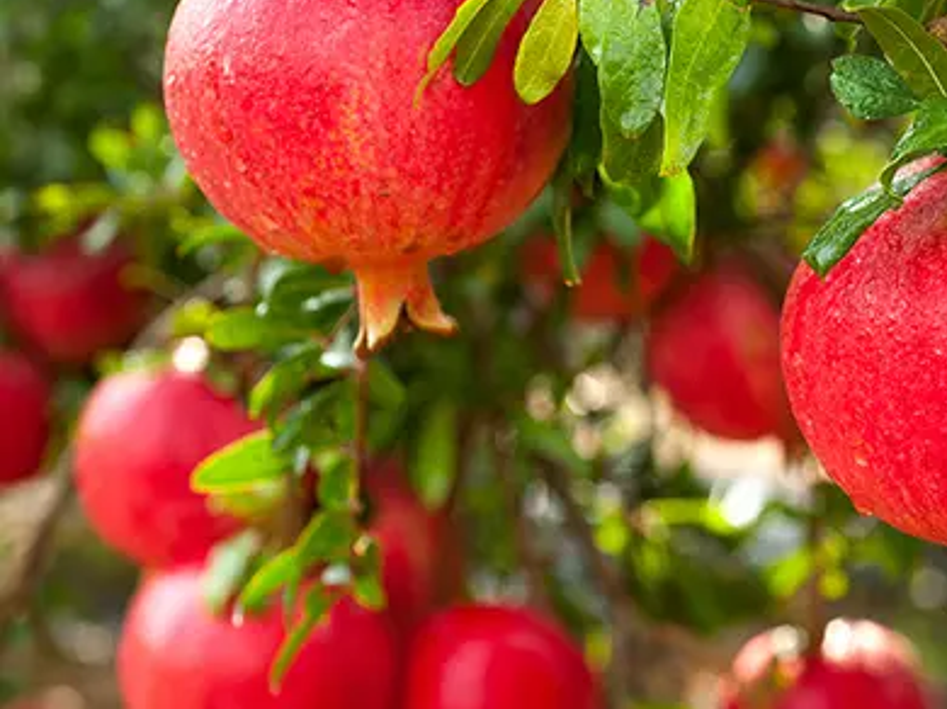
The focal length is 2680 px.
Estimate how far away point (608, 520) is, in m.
1.294
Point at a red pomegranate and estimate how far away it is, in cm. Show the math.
Position in the image: (154, 462)
Edge pixels: (146, 564), (159, 372)
Size in the image = √((159 − 146)² + (564 − 372)²) = 192 px
Real size ≈ 7.8 cm
Depth = focal length × real size / size in the image = 2680 × 7.8 / 192 = 108.9 cm
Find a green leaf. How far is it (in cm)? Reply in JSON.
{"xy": [702, 61], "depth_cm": 67.4}
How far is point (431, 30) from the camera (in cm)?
71.2
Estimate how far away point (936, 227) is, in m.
0.675
